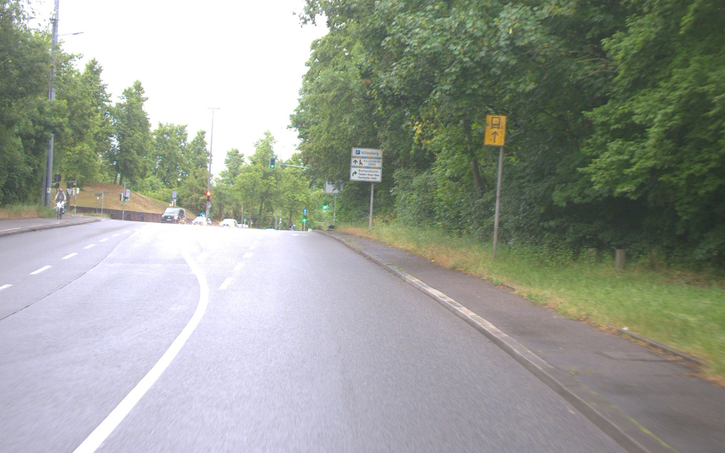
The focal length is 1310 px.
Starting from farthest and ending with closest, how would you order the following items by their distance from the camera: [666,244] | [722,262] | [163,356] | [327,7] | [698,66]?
[327,7] → [666,244] → [722,262] → [698,66] → [163,356]

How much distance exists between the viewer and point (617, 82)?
25.9 metres

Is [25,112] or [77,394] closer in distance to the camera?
[77,394]

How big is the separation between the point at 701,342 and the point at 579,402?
11.7 ft

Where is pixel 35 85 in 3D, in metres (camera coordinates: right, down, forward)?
(-15.55, -6.66, 62.51)

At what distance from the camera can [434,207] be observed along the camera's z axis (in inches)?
1841

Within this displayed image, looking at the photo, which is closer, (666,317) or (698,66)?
(666,317)

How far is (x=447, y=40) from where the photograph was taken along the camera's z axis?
2539 cm

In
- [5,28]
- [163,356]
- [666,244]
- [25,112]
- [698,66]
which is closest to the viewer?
[163,356]

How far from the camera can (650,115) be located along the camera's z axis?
2195cm

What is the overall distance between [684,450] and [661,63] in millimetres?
17589

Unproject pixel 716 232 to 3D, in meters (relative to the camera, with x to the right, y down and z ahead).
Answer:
(6.74, 0.11, 25.00)

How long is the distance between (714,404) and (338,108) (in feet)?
173

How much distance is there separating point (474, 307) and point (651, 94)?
7.36 meters

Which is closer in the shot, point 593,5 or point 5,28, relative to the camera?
point 593,5

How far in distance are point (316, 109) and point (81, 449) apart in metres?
65.1

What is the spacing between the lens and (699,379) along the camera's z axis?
1101 centimetres

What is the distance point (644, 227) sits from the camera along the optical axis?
2722 centimetres

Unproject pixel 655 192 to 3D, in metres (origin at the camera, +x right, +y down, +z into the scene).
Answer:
(6.29, -0.72, 28.29)

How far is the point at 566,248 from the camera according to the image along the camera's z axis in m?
28.3

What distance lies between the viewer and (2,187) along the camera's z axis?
69.5m

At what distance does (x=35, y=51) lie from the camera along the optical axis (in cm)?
6166

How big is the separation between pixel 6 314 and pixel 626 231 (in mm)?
14266
